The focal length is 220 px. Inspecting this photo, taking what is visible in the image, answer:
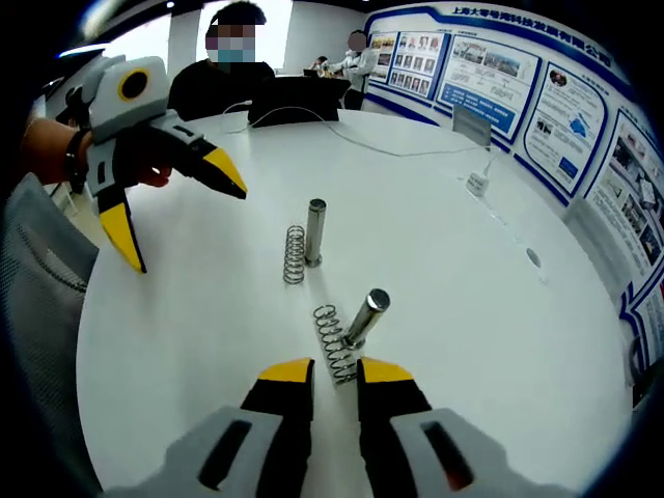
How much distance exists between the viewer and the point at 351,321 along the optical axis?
0.496 ft

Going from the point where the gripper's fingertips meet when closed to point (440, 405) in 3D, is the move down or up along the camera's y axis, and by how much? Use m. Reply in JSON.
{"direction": "down", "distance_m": 0.042}

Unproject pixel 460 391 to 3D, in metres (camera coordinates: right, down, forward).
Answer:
(0.092, 0.100, 0.120)

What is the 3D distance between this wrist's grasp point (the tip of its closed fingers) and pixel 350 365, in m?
0.009

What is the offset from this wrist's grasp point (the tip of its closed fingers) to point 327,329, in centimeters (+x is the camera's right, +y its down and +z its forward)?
(-1.0, -1.2, 1.9)

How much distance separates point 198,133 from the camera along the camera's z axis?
13.8 centimetres

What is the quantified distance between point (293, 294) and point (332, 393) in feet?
0.252

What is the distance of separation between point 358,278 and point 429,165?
1.082 ft

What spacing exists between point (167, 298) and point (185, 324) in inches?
1.21

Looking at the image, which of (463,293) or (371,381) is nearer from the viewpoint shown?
(371,381)

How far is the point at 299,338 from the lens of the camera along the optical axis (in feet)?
0.448

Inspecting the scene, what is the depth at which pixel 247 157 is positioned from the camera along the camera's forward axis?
0.978 feet

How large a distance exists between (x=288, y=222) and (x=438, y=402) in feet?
0.661

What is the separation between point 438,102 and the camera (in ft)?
6.508

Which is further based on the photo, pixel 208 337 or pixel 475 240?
pixel 475 240

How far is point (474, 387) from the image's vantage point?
0.122 metres

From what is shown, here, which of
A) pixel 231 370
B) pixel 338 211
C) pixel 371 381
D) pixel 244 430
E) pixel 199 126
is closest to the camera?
pixel 244 430

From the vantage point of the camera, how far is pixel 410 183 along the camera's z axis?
307 mm

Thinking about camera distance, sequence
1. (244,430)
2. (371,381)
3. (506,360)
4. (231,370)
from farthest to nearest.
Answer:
(506,360) > (231,370) > (371,381) > (244,430)

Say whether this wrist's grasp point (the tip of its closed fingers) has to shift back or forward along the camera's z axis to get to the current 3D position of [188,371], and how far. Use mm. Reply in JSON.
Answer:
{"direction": "back", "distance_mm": 21}

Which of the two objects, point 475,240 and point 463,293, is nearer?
point 463,293

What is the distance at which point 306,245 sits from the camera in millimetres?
166

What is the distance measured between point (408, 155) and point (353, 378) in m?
0.414

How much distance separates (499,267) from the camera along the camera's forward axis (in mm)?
217

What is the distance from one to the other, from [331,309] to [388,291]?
0.050 metres

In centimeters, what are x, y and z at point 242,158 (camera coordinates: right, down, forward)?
(-14.5, -15.2, 29.3)

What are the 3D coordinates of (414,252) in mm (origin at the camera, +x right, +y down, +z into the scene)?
(78, -4, 207)
